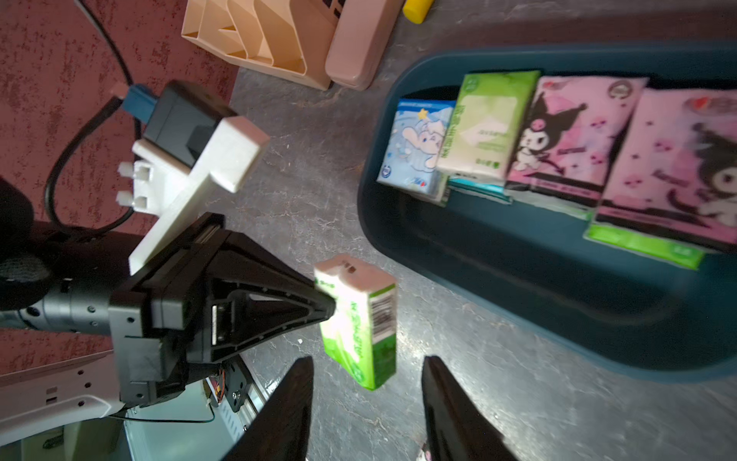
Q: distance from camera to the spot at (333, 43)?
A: The spot at (333, 43) sits about 332 mm away.
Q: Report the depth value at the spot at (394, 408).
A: 283 mm.
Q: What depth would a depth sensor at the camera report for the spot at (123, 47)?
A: Roughly 448 mm.
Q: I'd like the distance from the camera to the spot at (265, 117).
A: It's roughly 464 mm from the lens.
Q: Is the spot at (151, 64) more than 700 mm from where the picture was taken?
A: no
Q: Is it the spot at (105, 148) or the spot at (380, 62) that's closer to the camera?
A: the spot at (380, 62)
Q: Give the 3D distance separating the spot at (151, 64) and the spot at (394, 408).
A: approx 666 mm
